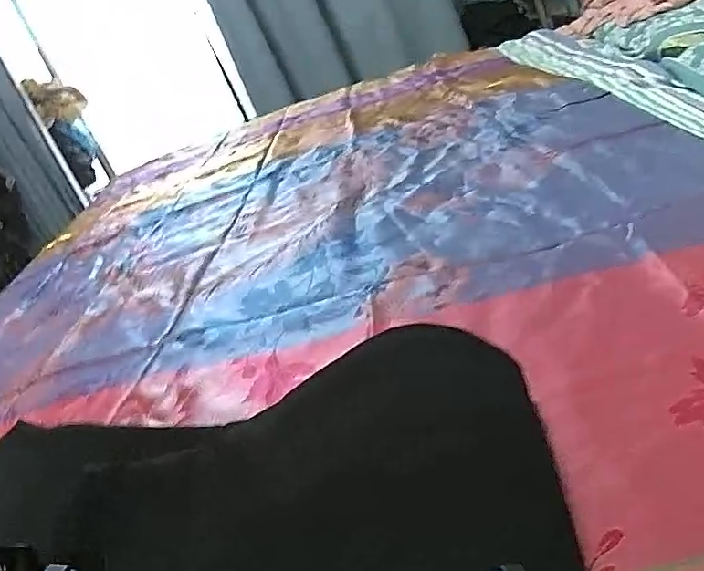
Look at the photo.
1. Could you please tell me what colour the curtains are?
Bluish grey
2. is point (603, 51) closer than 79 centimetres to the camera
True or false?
false
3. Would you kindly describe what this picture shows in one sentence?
A black piece of fabric lies on a bed with a shiny, multicoloured floral cover, with curtains and a bright opening behind it and some striped bedding at the upper right.
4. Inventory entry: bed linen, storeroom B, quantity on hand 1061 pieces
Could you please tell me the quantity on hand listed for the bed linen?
1061 pieces
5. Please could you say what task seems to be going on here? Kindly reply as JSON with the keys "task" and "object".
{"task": "handling or folding a piece of cloth on a bed", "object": "black fabric item"}
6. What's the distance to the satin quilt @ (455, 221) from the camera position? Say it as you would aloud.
fifty-four centimetres
